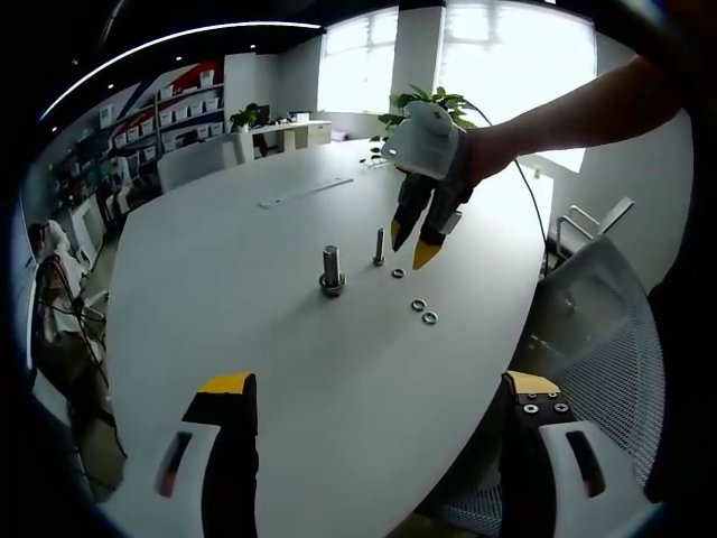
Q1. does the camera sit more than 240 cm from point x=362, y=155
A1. No

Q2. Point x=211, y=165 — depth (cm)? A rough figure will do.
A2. 82 cm.

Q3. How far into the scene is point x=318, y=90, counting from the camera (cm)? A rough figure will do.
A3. Depth: 300 cm.

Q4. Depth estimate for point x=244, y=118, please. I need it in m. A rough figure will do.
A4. I'd estimate 2.01 m.

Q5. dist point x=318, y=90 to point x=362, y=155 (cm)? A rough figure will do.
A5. It comes to 334 cm.

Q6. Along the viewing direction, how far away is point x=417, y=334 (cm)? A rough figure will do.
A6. Point x=417, y=334 sits about 28 cm away.

